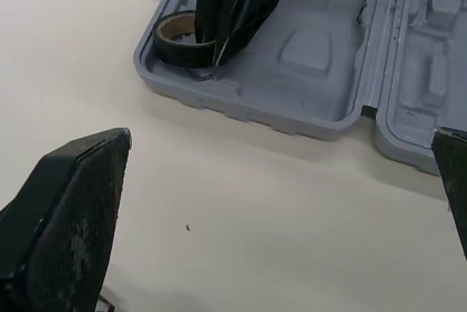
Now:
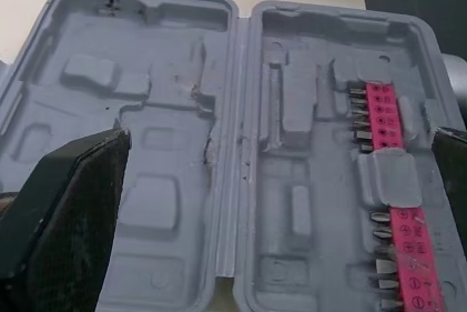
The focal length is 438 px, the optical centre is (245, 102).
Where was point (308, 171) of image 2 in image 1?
[447, 49]
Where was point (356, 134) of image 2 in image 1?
out of view
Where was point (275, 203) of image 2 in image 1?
[415, 66]
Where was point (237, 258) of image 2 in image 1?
[382, 95]
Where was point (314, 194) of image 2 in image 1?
[451, 67]
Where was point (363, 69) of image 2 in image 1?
out of view
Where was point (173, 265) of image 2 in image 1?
[324, 96]
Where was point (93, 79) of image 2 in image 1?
out of view
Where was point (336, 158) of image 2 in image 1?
out of view
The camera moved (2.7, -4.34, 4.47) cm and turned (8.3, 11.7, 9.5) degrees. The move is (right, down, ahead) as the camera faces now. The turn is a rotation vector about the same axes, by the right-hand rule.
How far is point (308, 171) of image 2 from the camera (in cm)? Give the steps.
Same point in image 1: (447, 49)
Lens distortion: small
Corrected for the turn = (447, 49) rotated by (-8.3, -11.7, -9.5) degrees = (340, 91)
Shift in y = 91 - 171 = -80 px
Pixels from centre = 91 - 102 = -11 px
Depth = (focal length * move down - pixels from centre * move ahead) / shift = (438 * (-4.34) - (-11) * 4.47) / (-80) = (-1900.92 - (-49.17)) / (-80) = -1851.75 / (-80) = 23.1 cm
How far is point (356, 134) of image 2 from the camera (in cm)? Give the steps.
Same point in image 1: out of view, so can't triangulate
Depth: about 23.4 cm
